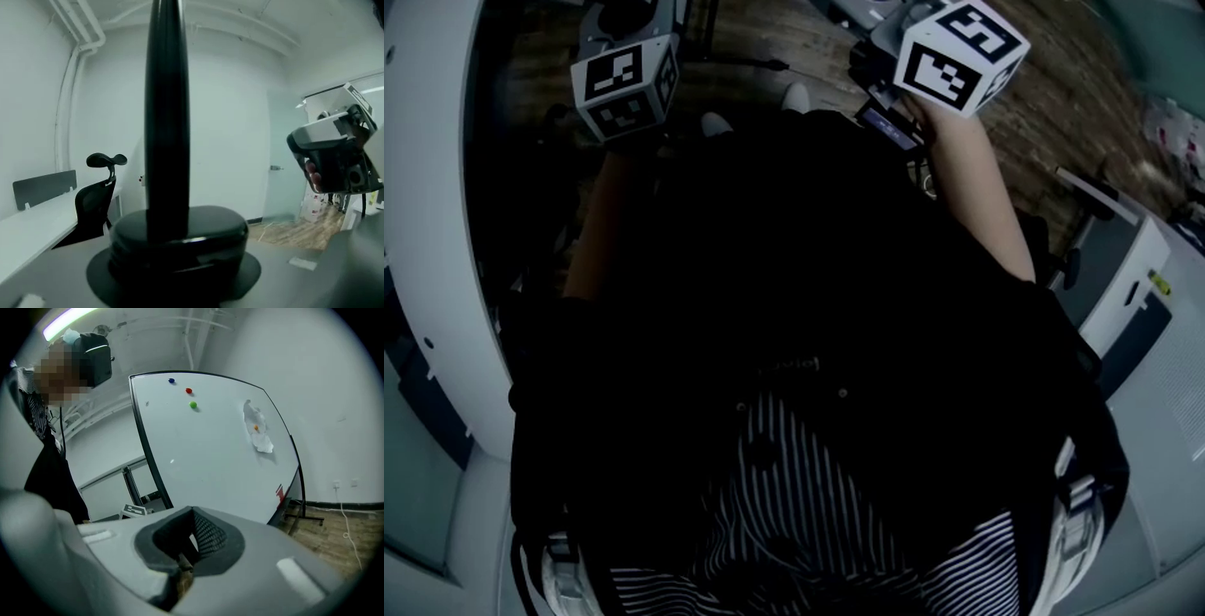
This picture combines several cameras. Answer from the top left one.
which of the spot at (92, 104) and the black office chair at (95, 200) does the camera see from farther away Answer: The spot at (92, 104).
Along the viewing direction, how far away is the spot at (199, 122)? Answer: 170.4 cm.
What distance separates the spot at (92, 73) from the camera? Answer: 123.2 cm.
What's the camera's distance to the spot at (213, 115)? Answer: 175.8 cm.
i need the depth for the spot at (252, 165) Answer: 192.5 cm.
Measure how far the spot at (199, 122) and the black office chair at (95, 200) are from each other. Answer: 154.1 cm.
